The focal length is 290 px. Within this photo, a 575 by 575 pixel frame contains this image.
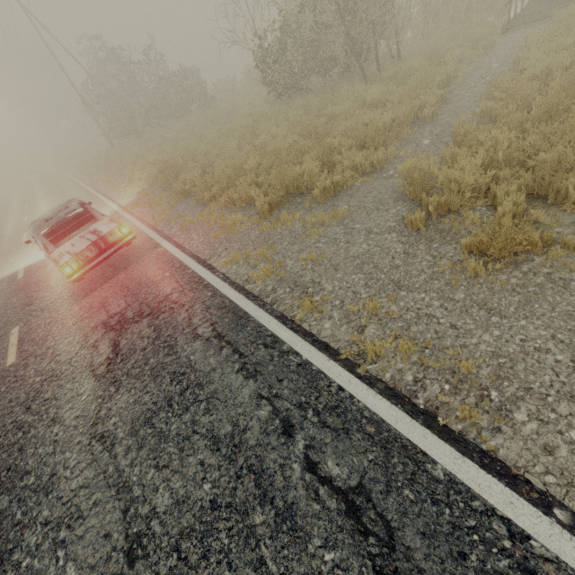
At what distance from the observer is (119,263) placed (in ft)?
23.3

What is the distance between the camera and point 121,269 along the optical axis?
6.77 metres

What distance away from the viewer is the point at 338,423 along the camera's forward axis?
2.67 m

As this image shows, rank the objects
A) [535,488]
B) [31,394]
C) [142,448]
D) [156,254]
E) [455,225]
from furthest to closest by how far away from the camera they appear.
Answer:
1. [156,254]
2. [31,394]
3. [455,225]
4. [142,448]
5. [535,488]

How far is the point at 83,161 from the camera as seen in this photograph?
30.4m

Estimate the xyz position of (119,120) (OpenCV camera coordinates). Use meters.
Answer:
(-14.28, -14.20, 24.50)

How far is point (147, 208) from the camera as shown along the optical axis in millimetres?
10312

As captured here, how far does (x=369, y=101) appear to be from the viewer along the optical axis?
30.6ft

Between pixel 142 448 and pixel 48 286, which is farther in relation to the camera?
pixel 48 286

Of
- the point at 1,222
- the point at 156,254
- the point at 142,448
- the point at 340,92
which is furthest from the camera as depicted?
the point at 1,222

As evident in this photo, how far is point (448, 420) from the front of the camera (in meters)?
2.51

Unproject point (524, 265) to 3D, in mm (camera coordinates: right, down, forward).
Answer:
(2782, -259, 3379)

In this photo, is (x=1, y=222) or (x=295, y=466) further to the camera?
(x=1, y=222)

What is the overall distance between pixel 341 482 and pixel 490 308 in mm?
2380

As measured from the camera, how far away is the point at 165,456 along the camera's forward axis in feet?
9.72

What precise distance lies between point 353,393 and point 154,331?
10.9 ft

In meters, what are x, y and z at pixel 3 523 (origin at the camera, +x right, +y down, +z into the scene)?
(-3.01, 2.49, 3.04)

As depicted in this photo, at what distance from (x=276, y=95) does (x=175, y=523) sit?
641 inches

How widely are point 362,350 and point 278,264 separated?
2.38 m

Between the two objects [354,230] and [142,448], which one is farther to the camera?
[354,230]

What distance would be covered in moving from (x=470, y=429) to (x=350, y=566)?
139 cm

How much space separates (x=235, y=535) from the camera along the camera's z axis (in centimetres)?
229

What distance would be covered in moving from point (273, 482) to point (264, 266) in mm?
3178
